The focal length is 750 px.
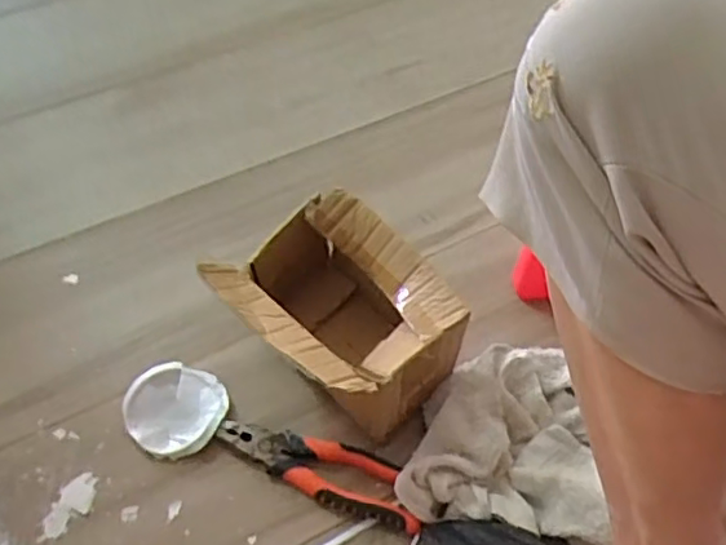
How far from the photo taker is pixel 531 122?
35.3 centimetres

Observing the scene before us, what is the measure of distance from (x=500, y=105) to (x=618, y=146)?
647mm

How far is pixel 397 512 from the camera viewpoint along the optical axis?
0.618 meters

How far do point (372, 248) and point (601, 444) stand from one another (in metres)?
0.282

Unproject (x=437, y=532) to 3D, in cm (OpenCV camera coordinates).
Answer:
(5.9, 20.8, 59.6)

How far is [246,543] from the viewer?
61.0 cm

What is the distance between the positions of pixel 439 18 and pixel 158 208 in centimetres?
49.7

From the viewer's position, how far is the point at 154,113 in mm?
889

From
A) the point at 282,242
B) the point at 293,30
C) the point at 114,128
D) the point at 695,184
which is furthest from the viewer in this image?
the point at 293,30

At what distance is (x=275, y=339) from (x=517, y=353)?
0.768 ft

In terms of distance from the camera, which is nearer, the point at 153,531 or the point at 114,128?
the point at 153,531

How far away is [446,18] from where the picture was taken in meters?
1.050

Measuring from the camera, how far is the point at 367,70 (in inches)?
37.74

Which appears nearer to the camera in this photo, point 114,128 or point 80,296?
point 80,296

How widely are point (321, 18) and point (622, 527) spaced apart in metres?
0.793

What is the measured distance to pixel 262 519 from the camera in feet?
2.039

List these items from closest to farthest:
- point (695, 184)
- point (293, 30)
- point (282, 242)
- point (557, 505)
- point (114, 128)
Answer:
point (695, 184)
point (557, 505)
point (282, 242)
point (114, 128)
point (293, 30)

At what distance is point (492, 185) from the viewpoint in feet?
1.368

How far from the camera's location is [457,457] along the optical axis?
0.618 meters

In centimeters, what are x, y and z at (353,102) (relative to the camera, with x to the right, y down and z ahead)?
(-1.2, -21.8, 95.8)

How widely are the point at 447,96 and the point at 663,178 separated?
63.7 centimetres

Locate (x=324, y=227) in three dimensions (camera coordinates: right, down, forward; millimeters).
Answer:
(-35, -40, 677)

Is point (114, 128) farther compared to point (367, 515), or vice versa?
point (114, 128)
